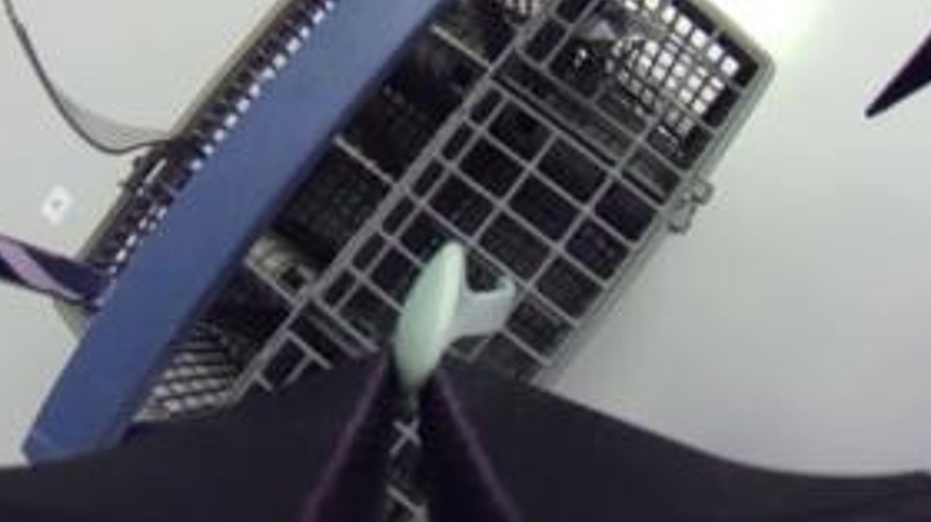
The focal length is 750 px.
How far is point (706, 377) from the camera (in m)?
0.316
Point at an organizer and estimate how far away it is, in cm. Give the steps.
Pixel: (490, 91)
Opposite edges: (244, 44), (574, 343)
Size in the image = sqrt((574 - 244)^2 + (343 - 44)^2) = 445 px
Physical size ≈ 14.8 cm
Distance from the camera = focal length * physical size / size in the image = 750 * 14.8 / 445 = 24.9 cm
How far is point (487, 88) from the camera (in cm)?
23.3
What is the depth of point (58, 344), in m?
0.366
